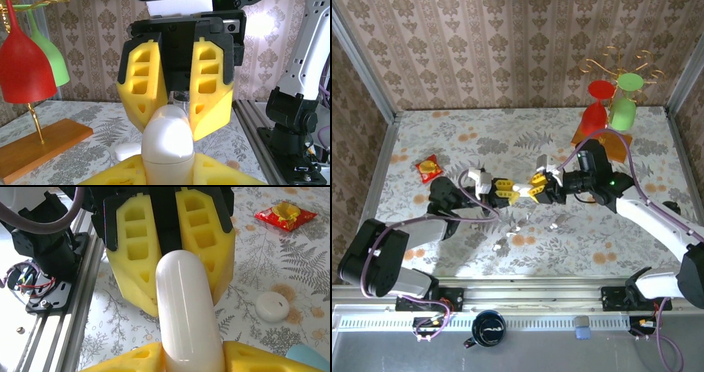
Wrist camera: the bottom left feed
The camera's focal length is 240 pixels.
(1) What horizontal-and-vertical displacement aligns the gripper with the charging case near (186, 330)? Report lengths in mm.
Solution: Left 3 mm, up 16 mm.
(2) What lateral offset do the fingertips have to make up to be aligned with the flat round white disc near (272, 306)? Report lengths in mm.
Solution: Right 121 mm.
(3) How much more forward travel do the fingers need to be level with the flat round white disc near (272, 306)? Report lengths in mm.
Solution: Around 220 mm.
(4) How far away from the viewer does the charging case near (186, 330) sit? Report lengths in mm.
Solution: Around 81 mm.
